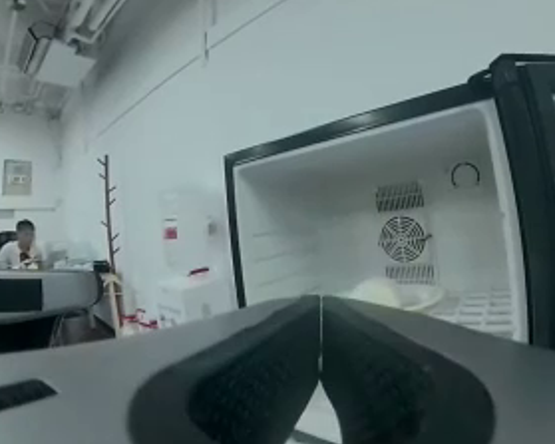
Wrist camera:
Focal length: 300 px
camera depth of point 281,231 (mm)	530
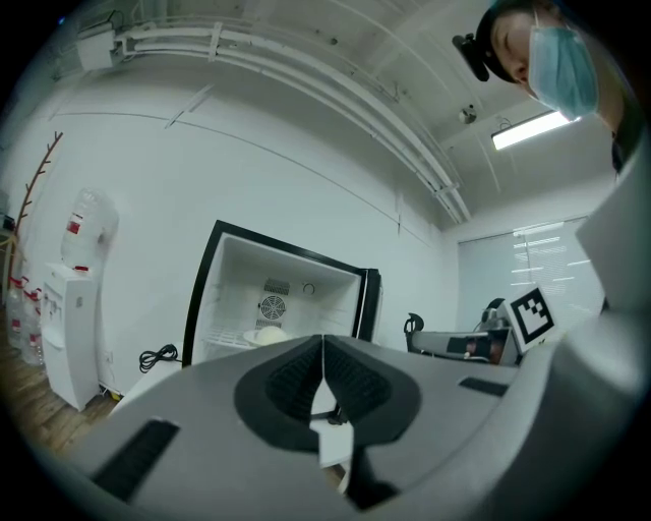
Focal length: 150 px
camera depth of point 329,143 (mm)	1373
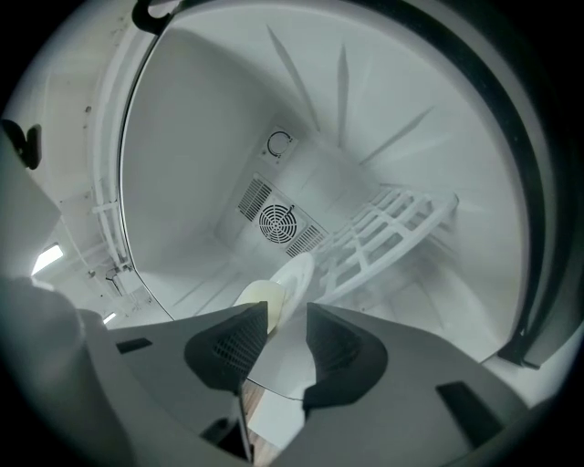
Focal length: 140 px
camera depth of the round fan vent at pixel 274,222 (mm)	268
